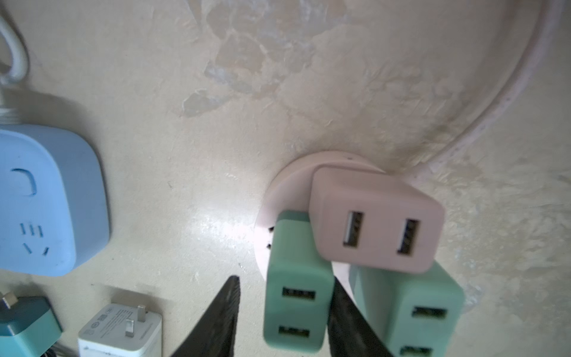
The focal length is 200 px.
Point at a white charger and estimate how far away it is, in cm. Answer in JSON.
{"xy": [123, 331], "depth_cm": 16.5}
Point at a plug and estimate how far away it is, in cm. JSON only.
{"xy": [377, 222], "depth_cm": 6.7}
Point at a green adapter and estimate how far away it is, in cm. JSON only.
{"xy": [300, 284], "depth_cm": 7.4}
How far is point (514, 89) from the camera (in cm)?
11.7
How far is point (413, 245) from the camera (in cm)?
6.8
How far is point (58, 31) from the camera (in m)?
0.130
